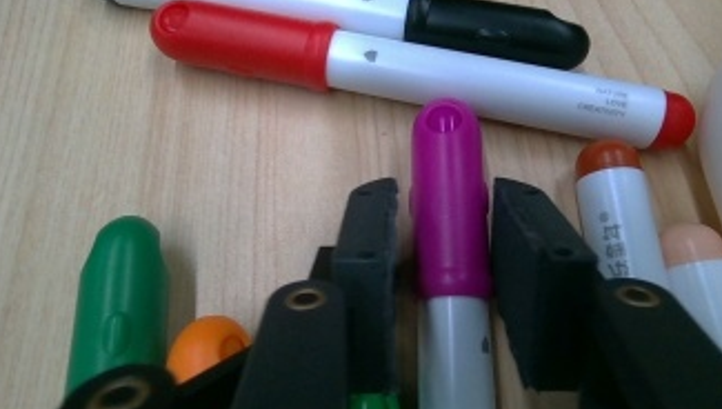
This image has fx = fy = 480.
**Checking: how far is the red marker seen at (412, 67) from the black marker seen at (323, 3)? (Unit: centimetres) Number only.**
2.9

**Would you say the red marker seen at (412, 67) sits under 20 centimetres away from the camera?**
Yep

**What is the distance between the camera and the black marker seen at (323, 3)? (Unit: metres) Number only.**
0.121

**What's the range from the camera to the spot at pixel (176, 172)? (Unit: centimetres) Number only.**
12.2

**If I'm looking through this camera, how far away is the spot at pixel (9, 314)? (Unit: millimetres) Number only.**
112

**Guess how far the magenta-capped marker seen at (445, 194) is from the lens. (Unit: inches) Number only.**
3.3

